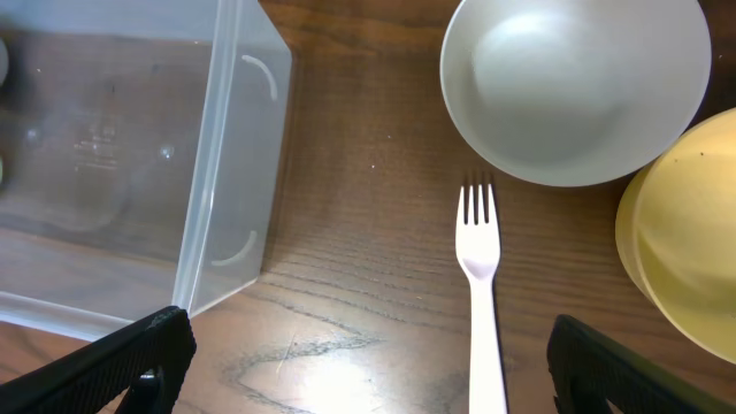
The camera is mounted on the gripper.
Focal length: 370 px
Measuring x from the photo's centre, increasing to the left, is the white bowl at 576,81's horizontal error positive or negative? negative
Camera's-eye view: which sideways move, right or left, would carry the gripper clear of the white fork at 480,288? left
